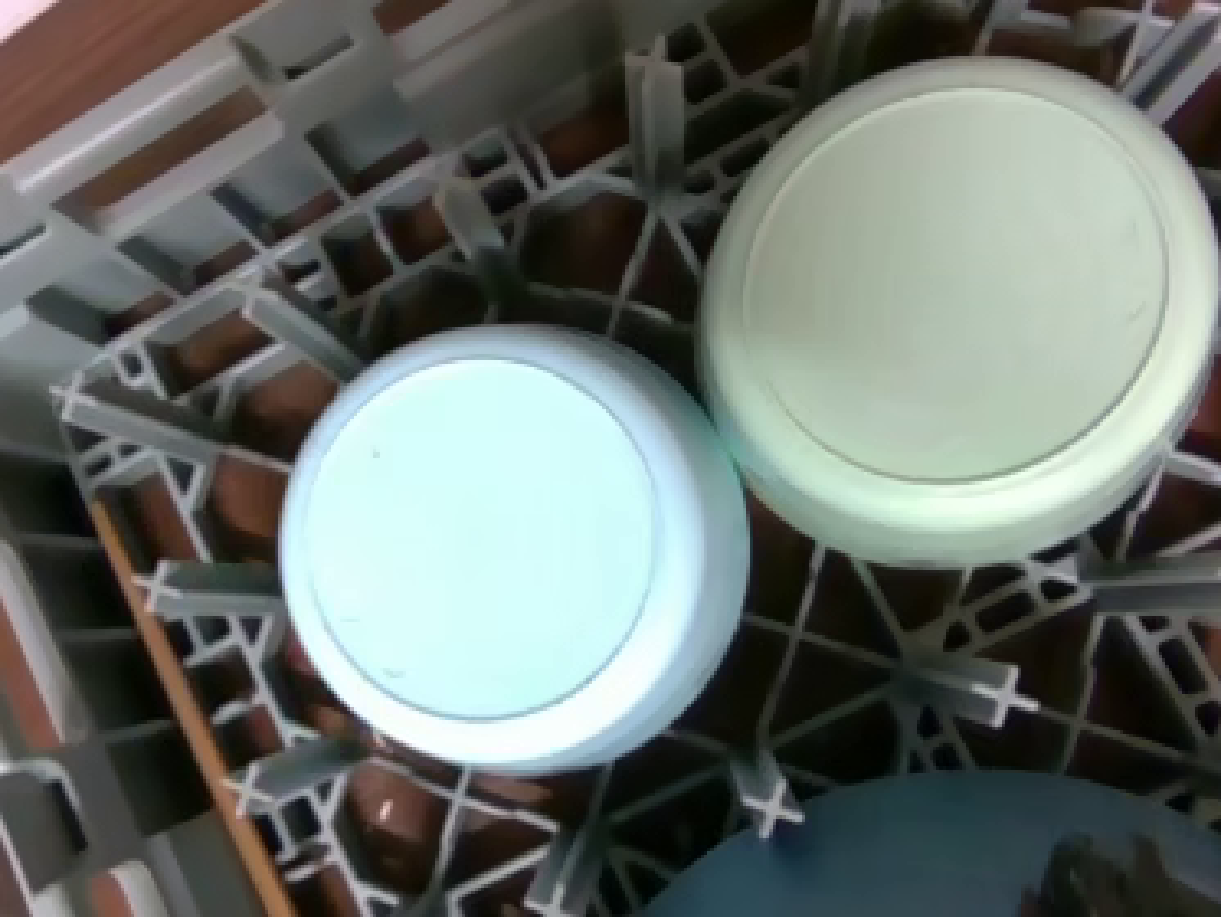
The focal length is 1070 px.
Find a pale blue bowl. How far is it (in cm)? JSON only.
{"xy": [505, 551], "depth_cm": 23.3}
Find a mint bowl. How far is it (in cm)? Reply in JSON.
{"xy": [957, 289], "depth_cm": 21.6}
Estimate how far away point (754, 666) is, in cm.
30.6
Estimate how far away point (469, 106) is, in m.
0.309
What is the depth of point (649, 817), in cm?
30.7
